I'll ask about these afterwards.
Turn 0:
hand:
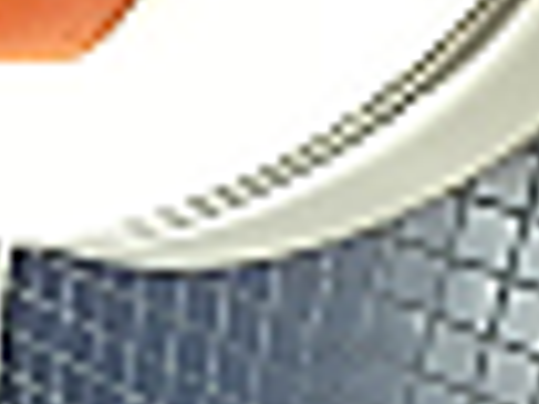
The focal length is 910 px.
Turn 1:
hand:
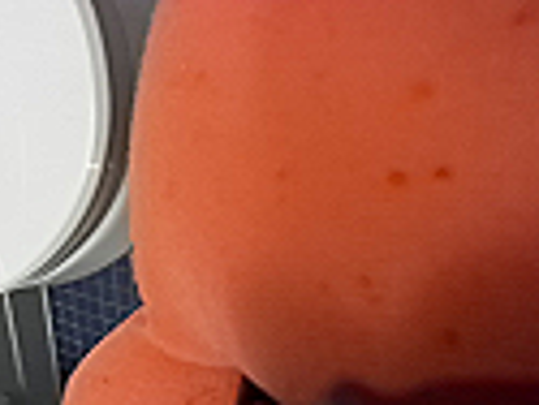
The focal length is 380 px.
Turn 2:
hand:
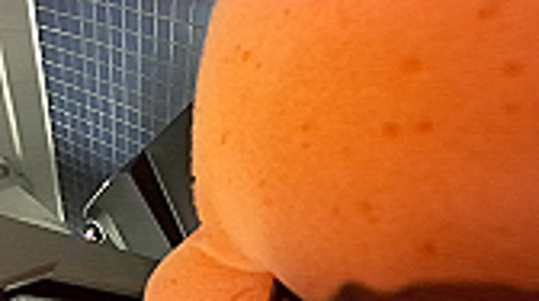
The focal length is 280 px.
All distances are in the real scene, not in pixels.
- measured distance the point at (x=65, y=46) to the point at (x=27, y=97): 25 centimeters
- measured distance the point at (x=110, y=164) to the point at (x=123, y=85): 30 centimeters
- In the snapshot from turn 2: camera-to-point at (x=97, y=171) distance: 98 centimeters
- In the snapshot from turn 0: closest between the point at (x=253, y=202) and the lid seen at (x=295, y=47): the lid seen at (x=295, y=47)
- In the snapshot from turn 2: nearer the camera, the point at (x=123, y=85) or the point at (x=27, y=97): the point at (x=123, y=85)
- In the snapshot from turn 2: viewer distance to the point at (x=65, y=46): 84 centimeters
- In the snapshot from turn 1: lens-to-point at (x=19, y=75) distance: 22 centimeters
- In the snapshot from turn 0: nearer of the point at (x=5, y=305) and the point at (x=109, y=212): the point at (x=109, y=212)
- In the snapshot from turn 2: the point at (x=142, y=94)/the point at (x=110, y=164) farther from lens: the point at (x=110, y=164)
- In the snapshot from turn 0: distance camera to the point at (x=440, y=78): 27 centimeters
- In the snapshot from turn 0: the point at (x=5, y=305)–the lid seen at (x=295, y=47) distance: 91 centimeters
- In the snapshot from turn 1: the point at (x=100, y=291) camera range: 91 centimeters
